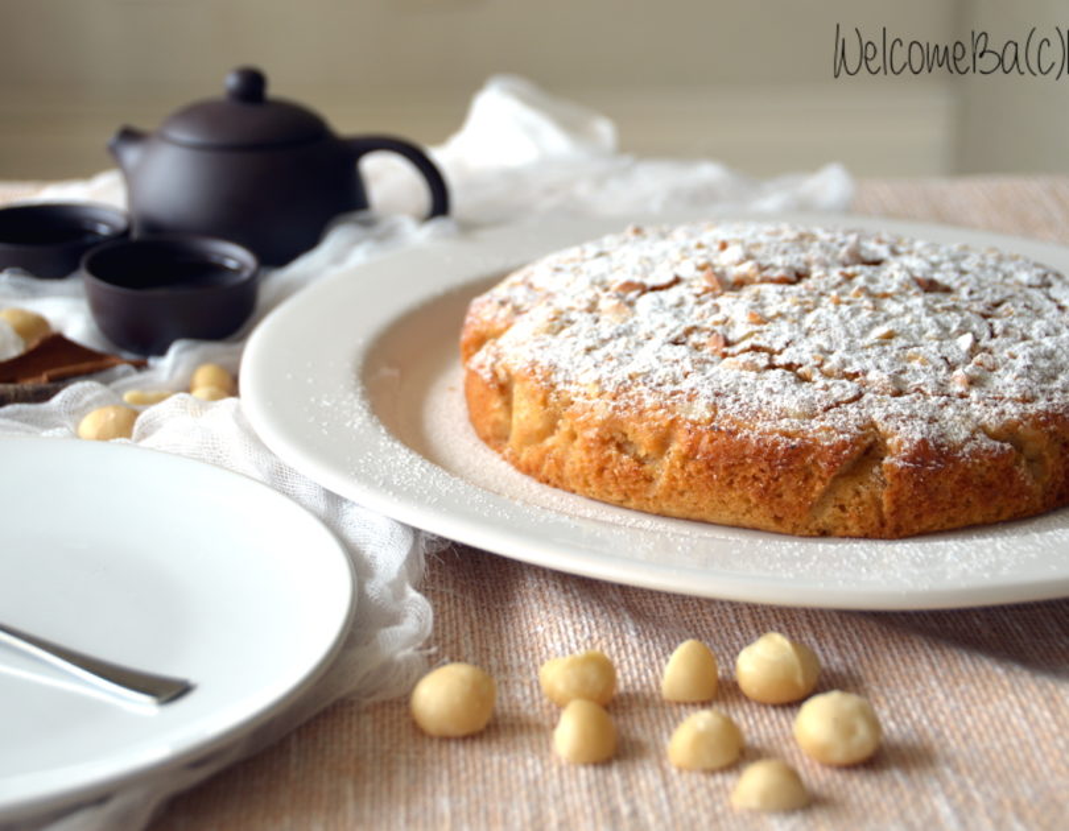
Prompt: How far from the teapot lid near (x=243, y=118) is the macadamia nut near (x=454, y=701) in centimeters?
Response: 33.8cm.

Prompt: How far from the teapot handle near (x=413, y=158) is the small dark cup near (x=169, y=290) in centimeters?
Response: 13.7cm.

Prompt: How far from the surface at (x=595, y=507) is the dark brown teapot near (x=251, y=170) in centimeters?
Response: 24.9cm.

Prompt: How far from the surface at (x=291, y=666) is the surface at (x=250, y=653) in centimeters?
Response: 1.4cm.

